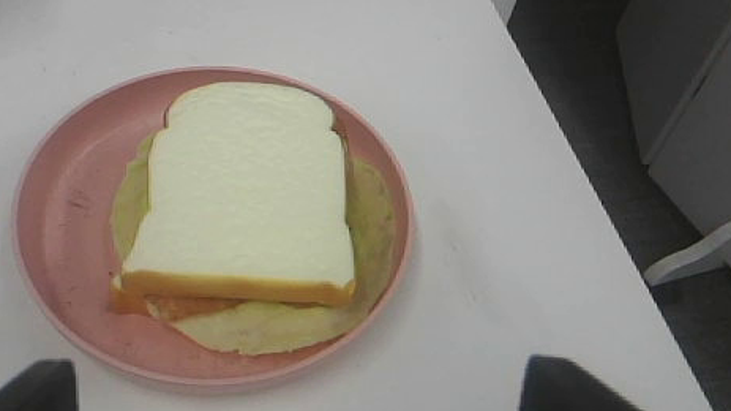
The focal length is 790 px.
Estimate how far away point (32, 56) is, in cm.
51.4
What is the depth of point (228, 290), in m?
0.363
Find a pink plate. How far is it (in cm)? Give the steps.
Pixel: (71, 176)
Edges: (14, 229), (411, 229)
Size in the image = 411 − 14 = 397 px
Physical size ≈ 20.1 cm
Depth = focal length × physical size ÷ size in the image = 790 × 20.1 ÷ 397 = 40.0 cm
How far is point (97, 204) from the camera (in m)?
0.436
